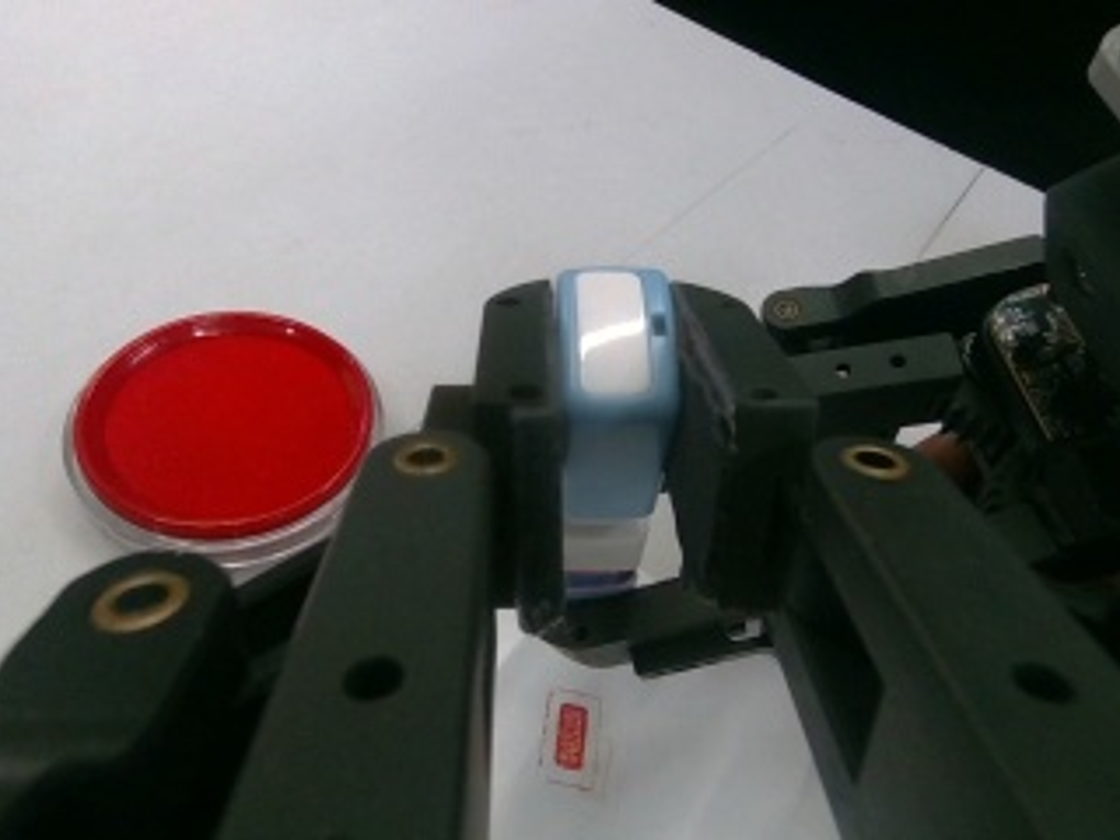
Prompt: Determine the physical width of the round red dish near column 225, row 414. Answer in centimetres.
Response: 7.3 centimetres.

